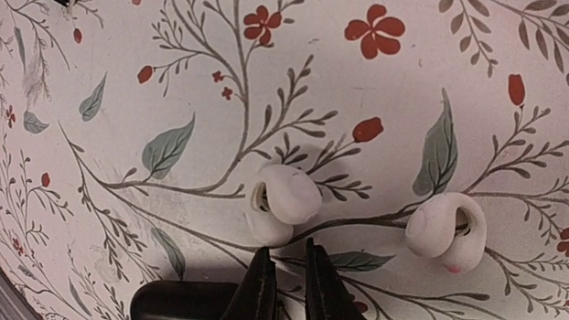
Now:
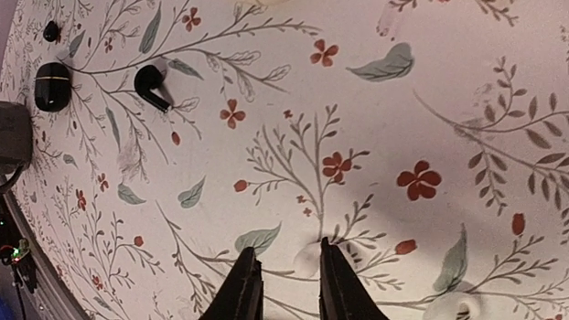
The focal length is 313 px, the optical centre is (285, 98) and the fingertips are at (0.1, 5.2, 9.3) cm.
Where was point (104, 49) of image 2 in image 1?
out of view
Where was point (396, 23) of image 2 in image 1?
out of view
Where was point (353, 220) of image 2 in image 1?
[289, 97]
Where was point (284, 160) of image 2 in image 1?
[195, 28]
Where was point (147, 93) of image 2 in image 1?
out of view
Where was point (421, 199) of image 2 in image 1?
[381, 57]
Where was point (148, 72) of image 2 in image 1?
out of view
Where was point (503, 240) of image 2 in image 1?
[500, 112]
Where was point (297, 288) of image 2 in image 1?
[223, 212]
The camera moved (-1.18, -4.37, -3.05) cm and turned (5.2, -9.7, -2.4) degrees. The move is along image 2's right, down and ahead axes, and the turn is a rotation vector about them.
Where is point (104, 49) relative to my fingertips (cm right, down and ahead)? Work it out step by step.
Match in image 1: out of view, so can't triangulate
Estimated depth ≈ 20.9 cm
Right of the camera ≈ -13.8 cm
Down from the camera ≈ -3.7 cm
From the fingertips = (right, down, depth) - fingertips = (-13.8, -3.7, 20.9) - (0.1, 5.2, 9.3) = (-13.9, -8.9, 11.6) cm
Would closing now pinch that exact spot? no
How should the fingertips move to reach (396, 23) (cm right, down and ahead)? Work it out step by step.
Match in image 1: out of view, so can't triangulate
Estimated depth ≈ 12.3 cm
Right of the camera ≈ 4.6 cm
Down from the camera ≈ -3.2 cm
From the fingertips = (right, down, depth) - fingertips = (4.6, -3.2, 12.3) - (0.1, 5.2, 9.3) = (4.5, -8.4, 3.0) cm
Would closing now pinch that exact spot? no
